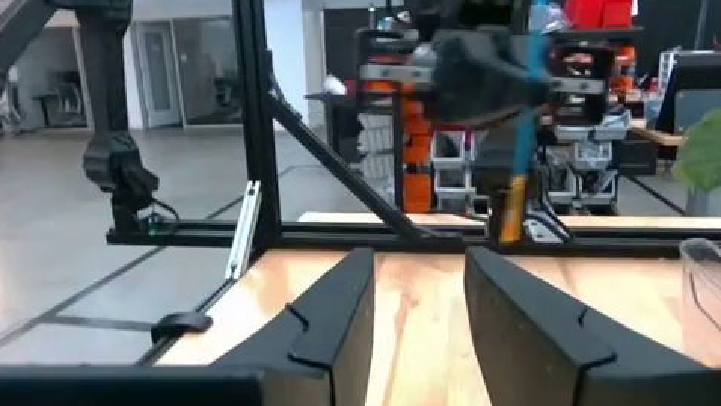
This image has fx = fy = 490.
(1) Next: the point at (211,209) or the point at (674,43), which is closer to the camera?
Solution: the point at (211,209)
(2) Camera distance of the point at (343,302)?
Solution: about 0.08 metres
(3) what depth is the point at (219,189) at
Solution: about 3.94 metres
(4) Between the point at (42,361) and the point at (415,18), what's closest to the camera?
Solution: the point at (415,18)
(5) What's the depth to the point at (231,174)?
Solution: about 4.37 metres
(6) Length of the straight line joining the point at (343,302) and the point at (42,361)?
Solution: about 2.48 metres
